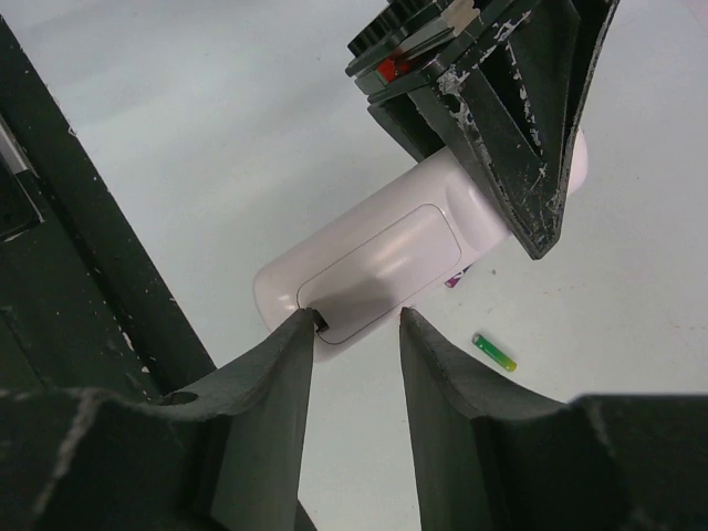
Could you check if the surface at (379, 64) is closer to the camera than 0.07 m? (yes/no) no
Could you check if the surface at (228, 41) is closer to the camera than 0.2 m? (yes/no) no
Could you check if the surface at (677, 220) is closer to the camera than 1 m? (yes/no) yes
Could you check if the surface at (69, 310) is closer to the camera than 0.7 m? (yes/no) yes
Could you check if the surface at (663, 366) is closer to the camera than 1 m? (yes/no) yes
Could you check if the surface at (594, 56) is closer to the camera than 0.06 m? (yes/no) no
